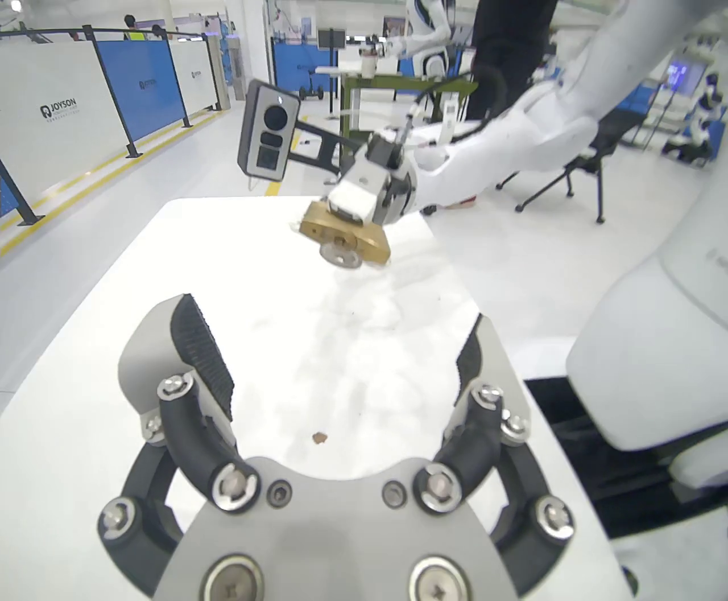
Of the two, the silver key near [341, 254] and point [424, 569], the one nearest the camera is point [424, 569].
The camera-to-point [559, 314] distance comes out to 1311 mm.
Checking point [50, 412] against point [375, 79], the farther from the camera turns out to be point [375, 79].
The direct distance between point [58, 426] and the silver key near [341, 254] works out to 349 mm.
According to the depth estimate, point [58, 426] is 254 mm from the camera.
